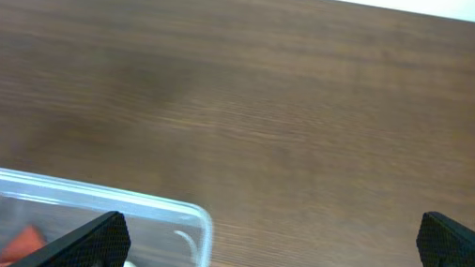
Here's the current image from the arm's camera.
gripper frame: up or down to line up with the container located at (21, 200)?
Down
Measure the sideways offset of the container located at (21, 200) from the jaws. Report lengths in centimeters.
Left by 27.2 cm
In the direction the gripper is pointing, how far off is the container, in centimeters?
18.7 cm
